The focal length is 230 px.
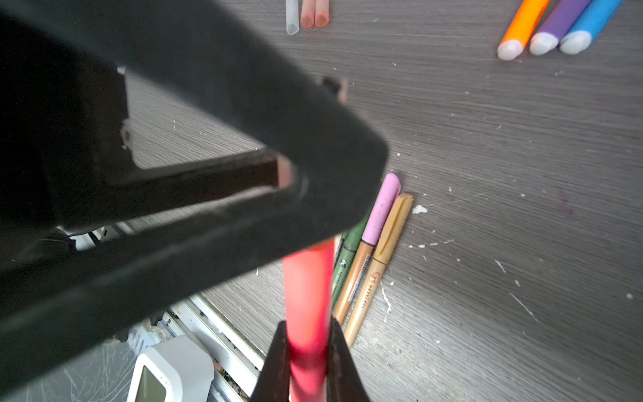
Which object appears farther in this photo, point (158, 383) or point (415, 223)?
point (158, 383)

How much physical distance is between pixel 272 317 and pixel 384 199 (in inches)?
6.40

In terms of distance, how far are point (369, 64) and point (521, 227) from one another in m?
0.184

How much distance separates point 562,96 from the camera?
0.159 m

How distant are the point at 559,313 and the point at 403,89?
19.2 centimetres

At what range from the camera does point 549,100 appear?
0.162 m

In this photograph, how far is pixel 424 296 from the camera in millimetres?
179

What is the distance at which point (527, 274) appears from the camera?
0.155 meters

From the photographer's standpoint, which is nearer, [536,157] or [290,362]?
[290,362]

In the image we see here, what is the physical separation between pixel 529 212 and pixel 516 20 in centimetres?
13.3

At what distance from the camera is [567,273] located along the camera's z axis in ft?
0.482

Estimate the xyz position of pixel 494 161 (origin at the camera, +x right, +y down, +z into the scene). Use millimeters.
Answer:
(142, -29, 171)

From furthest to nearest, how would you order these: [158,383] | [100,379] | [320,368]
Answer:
1. [100,379]
2. [158,383]
3. [320,368]

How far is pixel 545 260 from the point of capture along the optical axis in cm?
15.2

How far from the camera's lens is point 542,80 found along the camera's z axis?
0.541 feet

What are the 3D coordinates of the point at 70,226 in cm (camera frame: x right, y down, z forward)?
(-6.8, 0.6, 6.4)

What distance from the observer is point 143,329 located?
31.4 cm

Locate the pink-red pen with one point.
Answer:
(305, 289)
